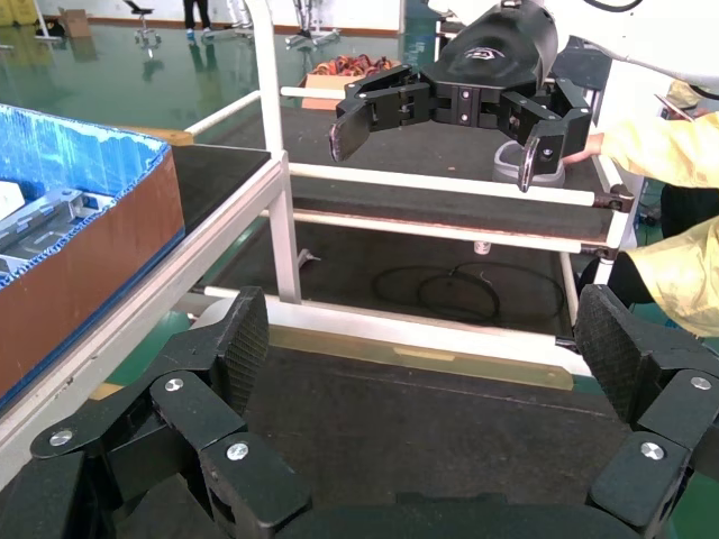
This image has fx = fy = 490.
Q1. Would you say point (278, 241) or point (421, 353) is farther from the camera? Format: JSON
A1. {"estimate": "point (278, 241)"}

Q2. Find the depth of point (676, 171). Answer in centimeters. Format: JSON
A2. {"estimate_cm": 100.3}

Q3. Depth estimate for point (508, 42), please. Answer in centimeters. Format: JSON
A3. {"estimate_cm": 32.6}

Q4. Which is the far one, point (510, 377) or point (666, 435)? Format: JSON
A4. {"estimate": "point (510, 377)"}

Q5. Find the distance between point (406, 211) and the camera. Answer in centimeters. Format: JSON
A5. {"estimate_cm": 109.9}

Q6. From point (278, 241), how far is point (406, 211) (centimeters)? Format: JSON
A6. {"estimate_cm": 38.6}

